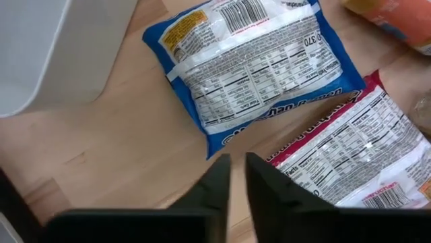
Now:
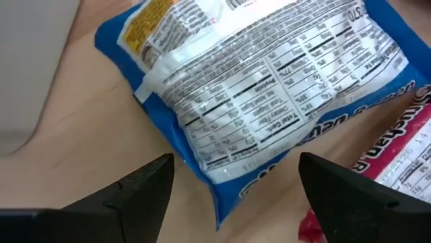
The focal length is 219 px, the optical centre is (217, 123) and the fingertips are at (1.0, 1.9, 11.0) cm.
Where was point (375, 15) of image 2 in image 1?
[328, 40]
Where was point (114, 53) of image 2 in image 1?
[156, 48]
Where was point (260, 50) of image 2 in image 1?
[243, 60]
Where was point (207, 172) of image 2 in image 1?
[205, 127]
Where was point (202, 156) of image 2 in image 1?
[203, 118]
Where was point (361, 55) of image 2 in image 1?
[306, 69]
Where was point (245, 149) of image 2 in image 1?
[227, 116]
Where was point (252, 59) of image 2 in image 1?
[237, 65]
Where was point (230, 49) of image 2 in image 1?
[226, 58]
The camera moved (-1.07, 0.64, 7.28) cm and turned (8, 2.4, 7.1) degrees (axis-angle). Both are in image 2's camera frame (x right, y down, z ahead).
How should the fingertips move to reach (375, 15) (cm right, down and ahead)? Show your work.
Same point in image 1: (328, 40)
Lens distortion: small
Without the rotation = (328, 40) rotated by (-8, -2.4, -7.1) degrees = (304, 63)
Parallax in x = 304 - 375 = -71 px
Pixels from centre = 304 - 217 = 87 px
Depth = (focal length × move right - pixels from centre × move ahead) / parallax = (219 × (-1.07) - 87 × 7.28) / (-71) = (-234.33 - 633.36) / (-71) = -867.69 / (-71) = 12.2 cm
Right of the camera = (x - centre x) × depth / focal length = (375 - 217) × 12.2 / 219 = 8.8 cm
Down from the camera = (y - centre y) × depth / focal length = (15 - 123) × 12.2 / 219 = -6.0 cm
Offset = (right, down, depth) - fingertips = (8.8, -6.0, 12.2) - (1.0, 1.9, 11.0) = (7.8, -7.9, 1.2) cm
Between the fingers? no
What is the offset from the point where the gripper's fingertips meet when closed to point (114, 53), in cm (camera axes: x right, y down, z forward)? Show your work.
Same point in image 1: (156, 48)
Lens distortion: small
Without the rotation = (156, 48) rotated by (-8, -2.4, -7.1) degrees = (142, 88)
Parallax in y = 88 - 53 = 35 px
Pixels from centre = 88 - 123 = -35 px
Depth = (focal length × move down - pixels from centre × move ahead) / parallax = (219 × 0.64 - (-35) × 7.28) / 35 = (140.16 - (-254.8)) / 35 = 394.96 / 35 = 11.3 cm
Right of the camera = (x - centre x) × depth / focal length = (114 - 217) × 11.3 / 219 = -5.3 cm
Down from the camera = (y - centre y) × depth / focal length = (53 - 123) × 11.3 / 219 = -3.6 cm
Offset = (right, down, depth) - fingertips = (-5.3, -3.6, 11.3) - (1.0, 1.9, 11.0) = (-6.3, -5.5, 0.3) cm
Between the fingers? no
